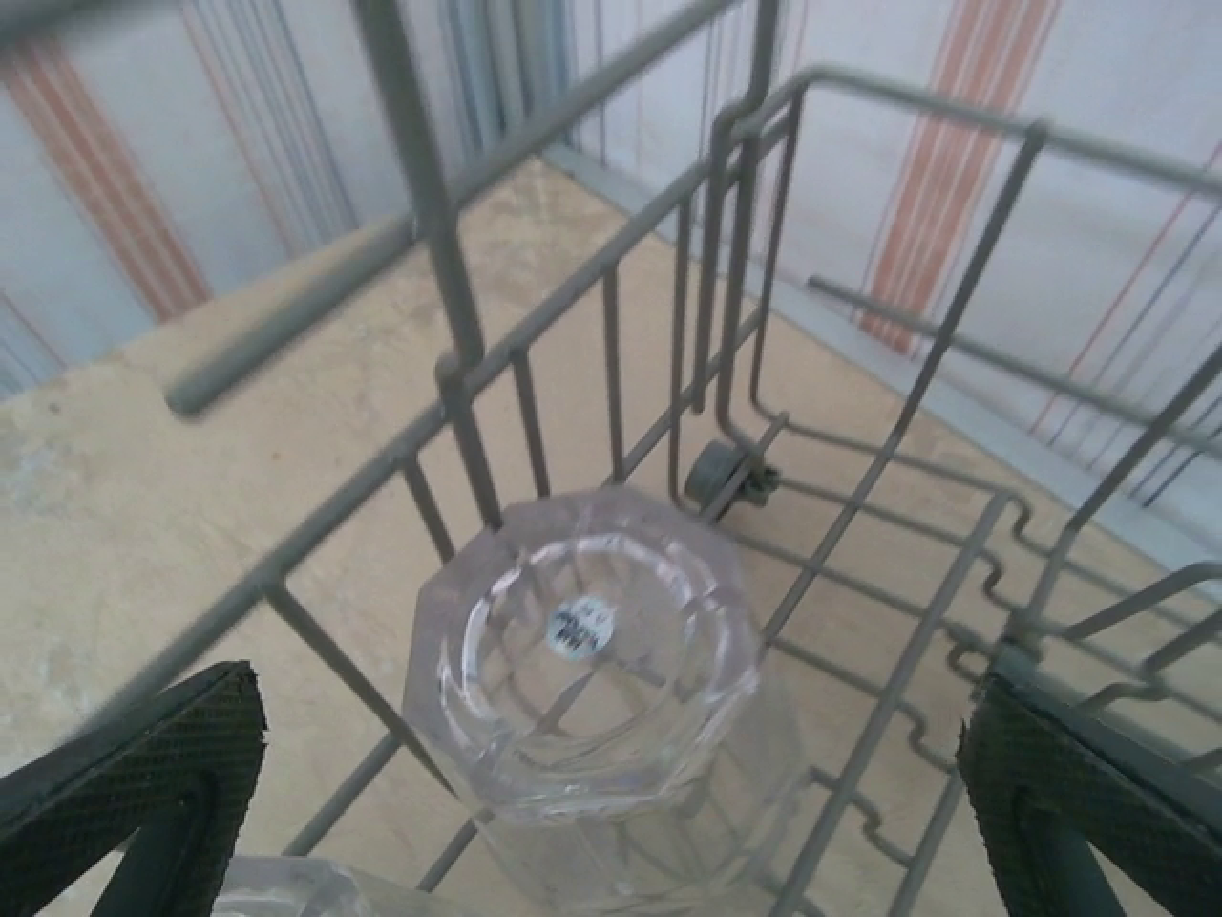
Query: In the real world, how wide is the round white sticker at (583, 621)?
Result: approximately 1.2 cm
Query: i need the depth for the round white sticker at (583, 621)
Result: approximately 14.1 cm
